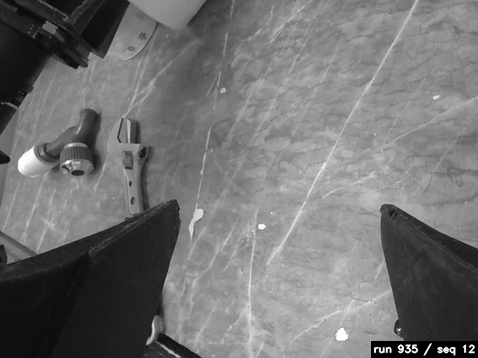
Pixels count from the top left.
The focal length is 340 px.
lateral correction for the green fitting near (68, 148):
left
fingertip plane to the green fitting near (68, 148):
216 millimetres
